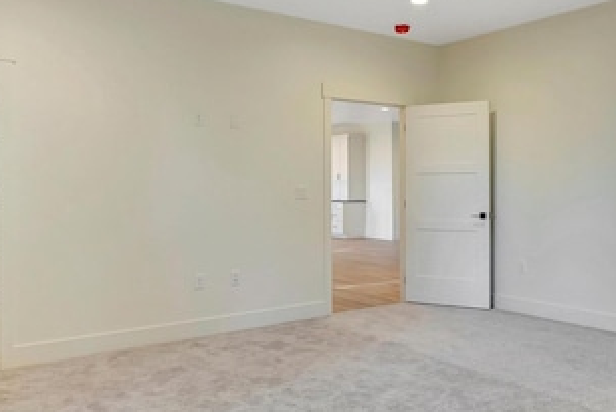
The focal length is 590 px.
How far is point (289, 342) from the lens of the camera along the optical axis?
4.64 metres

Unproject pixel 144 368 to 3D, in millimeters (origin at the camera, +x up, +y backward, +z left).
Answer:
(-1057, -4166, 1019)

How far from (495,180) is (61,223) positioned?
12.1ft

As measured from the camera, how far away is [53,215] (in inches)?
176

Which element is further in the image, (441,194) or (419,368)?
(441,194)

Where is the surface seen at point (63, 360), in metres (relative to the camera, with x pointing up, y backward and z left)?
(-1.05, -4.47, 1.61)

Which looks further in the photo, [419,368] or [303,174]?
[303,174]

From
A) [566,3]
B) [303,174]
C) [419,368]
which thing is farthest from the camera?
[303,174]

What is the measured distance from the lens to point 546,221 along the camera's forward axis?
5.03m

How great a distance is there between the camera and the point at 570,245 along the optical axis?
15.7 feet

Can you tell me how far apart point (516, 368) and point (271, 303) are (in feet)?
7.51

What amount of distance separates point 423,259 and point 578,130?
2.07 meters

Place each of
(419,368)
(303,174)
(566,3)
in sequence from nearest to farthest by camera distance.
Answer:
(419,368)
(566,3)
(303,174)

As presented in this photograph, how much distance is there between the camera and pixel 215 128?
4.99 metres

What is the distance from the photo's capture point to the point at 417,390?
3.39 metres

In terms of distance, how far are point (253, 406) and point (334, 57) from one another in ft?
11.0

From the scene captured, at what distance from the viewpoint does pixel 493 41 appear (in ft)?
18.1

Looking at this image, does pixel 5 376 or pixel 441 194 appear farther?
pixel 441 194

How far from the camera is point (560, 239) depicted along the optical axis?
489 centimetres

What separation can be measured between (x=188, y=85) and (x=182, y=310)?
1755 mm

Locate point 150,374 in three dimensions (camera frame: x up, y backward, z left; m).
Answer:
(-1.06, -4.03, 0.95)

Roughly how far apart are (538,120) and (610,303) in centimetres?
175

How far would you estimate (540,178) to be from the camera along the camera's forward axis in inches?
200
